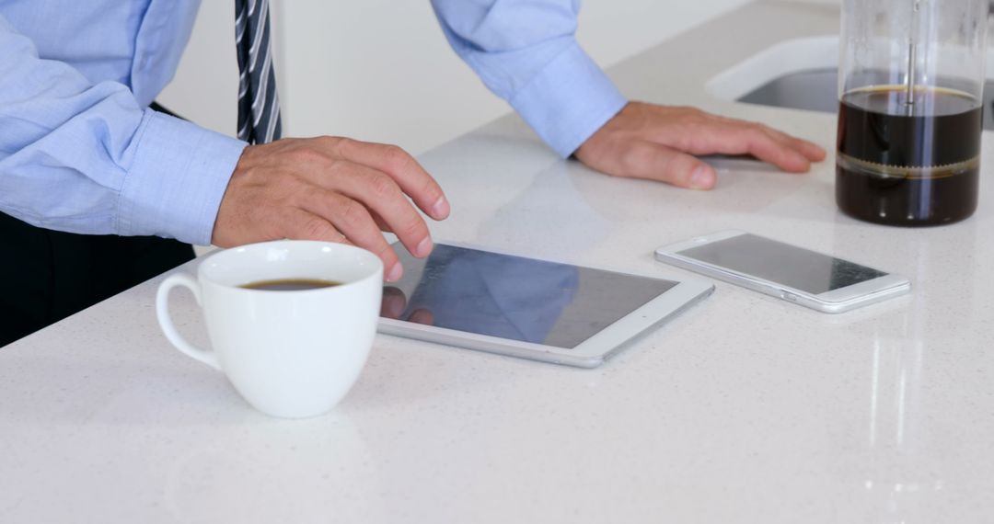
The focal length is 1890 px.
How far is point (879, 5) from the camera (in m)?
1.252
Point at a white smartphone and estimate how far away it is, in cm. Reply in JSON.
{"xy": [785, 270], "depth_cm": 111.6}
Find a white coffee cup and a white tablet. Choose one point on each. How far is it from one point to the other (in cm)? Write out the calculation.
White coffee cup: pixel (283, 324), depth ≈ 90.5 cm
White tablet: pixel (528, 303), depth ≈ 106.8 cm
Difference in the image plane ≈ 12.0 cm
Depth difference = 106.8 − 90.5 = 16.3 cm
Straight-line distance = √(difference in the image plane² + depth difference²) = √(12.0² + 16.3²) = 20.2 cm
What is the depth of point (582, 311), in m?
1.057
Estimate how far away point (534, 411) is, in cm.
95.3
